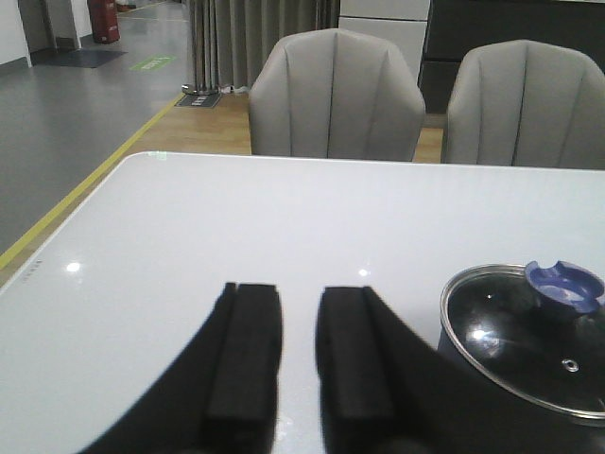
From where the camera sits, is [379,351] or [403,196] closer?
[379,351]

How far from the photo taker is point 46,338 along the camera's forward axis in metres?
0.472

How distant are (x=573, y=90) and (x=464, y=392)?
1.413m

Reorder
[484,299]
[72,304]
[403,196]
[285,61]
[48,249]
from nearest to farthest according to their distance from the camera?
[484,299] < [72,304] < [48,249] < [403,196] < [285,61]

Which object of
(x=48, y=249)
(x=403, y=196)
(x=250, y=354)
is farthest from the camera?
(x=403, y=196)

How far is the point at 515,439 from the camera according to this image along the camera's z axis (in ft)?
0.220

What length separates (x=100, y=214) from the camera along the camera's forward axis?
2.259 ft

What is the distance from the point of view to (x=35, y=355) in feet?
1.487

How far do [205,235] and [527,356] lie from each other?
1.426 feet

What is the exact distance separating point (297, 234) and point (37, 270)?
1.084ft

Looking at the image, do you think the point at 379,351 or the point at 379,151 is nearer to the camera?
the point at 379,351

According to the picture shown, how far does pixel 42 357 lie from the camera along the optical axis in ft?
1.480

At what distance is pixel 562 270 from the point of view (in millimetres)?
374

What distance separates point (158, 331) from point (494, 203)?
56.3 centimetres

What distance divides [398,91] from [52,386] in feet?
3.509

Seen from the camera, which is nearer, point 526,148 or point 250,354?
point 250,354

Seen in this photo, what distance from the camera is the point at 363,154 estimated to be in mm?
1361

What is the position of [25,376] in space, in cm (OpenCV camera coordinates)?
(-25.6, 15.7, 42.9)

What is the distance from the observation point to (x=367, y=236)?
0.666 meters

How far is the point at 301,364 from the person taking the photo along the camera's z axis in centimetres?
45.3

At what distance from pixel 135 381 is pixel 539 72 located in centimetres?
128.1

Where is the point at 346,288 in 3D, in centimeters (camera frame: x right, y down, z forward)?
(1.0, 1.9, 10.8)

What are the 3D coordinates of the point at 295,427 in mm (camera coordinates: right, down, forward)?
(-7, 187, 394)
